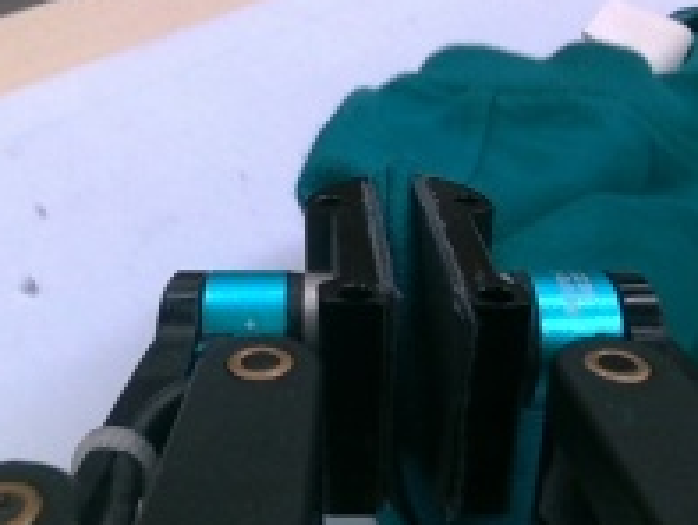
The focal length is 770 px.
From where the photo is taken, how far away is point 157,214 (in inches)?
10.23

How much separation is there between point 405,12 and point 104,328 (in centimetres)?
22.0

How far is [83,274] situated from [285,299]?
169 mm

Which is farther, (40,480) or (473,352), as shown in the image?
(473,352)

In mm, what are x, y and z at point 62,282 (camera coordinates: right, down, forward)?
(-89, 6, 236)

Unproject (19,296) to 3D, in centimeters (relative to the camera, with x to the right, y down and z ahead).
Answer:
(-10.0, 1.0, 23.1)

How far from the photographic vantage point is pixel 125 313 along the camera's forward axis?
23.2 cm

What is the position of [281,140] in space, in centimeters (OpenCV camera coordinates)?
(-2.6, -4.7, 29.4)

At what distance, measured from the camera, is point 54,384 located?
0.213 meters

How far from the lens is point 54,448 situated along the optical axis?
0.660ft

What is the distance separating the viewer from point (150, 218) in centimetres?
25.9

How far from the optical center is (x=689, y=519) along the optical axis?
5.6cm

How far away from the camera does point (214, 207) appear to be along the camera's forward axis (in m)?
0.266

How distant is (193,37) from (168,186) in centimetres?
9.4

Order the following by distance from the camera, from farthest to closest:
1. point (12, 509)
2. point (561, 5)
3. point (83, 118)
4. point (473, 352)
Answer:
point (561, 5) → point (83, 118) → point (473, 352) → point (12, 509)

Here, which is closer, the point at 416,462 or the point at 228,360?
the point at 228,360

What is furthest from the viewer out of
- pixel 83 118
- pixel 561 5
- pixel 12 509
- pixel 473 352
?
pixel 561 5

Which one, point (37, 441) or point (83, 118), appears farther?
point (83, 118)

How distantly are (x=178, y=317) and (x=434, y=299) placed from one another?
0.031m

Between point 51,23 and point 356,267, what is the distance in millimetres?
309

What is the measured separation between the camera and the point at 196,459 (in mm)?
61

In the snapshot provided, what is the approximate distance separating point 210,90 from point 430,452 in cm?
24.0

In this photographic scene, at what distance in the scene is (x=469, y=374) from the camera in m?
0.085
